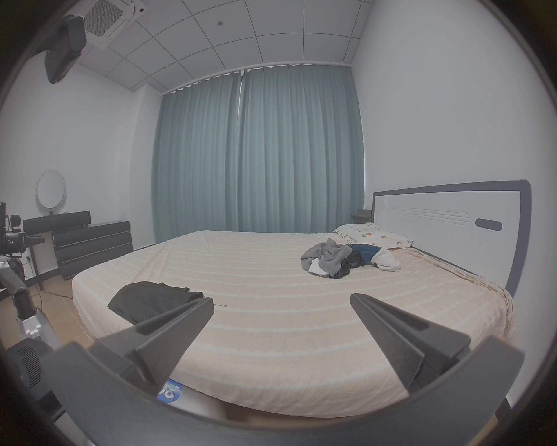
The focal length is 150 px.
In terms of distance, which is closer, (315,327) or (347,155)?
(315,327)

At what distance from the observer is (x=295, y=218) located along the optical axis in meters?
1.90

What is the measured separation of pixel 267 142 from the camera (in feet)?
5.98

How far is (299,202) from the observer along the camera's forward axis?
73.74 inches

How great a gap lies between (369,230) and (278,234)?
88.9cm

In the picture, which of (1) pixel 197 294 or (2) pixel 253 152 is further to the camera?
(2) pixel 253 152

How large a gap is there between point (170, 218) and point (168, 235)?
287 mm

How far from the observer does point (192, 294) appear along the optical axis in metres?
0.43

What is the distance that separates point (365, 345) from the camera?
0.848ft

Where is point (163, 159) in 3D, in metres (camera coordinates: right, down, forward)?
(-1.900, -1.055, 2.014)

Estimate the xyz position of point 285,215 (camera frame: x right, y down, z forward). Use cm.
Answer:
(9.7, -9.8, 191.0)

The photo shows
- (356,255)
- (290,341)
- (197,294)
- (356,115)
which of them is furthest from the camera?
(356,115)

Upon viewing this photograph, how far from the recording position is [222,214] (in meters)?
2.00

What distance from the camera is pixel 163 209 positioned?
2112mm

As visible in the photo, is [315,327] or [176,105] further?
[176,105]

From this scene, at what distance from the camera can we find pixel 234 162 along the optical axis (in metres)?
1.89

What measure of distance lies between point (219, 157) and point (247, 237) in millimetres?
1243

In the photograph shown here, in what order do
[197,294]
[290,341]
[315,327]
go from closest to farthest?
[290,341]
[315,327]
[197,294]

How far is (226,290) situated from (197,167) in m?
2.05

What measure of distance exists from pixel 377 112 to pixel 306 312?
75.87 inches

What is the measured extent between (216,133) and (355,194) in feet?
6.91

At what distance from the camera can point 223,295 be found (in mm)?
491

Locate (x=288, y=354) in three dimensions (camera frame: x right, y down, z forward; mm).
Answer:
(23, 285, 264)
